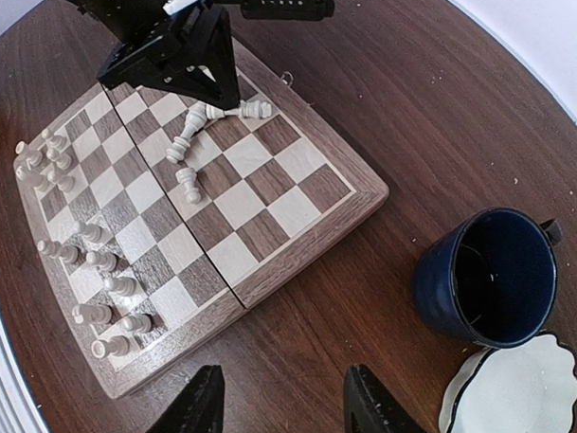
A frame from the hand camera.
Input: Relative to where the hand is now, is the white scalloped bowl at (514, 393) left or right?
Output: right
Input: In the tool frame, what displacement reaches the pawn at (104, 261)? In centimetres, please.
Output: left 14.2 cm, down 4.2 cm and forward 13.1 cm
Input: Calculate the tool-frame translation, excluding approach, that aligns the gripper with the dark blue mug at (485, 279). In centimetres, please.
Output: right 17.3 cm and down 5.9 cm
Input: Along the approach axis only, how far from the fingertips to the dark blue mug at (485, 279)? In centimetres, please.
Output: 12.5 cm
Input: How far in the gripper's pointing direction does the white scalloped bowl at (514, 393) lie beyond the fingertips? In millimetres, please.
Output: 46 mm
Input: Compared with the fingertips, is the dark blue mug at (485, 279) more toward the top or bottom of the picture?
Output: top
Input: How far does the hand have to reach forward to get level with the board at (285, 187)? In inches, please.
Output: 6.8 in
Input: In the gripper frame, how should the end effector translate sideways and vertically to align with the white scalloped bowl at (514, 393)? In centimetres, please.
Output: right 19.1 cm and down 12.4 cm
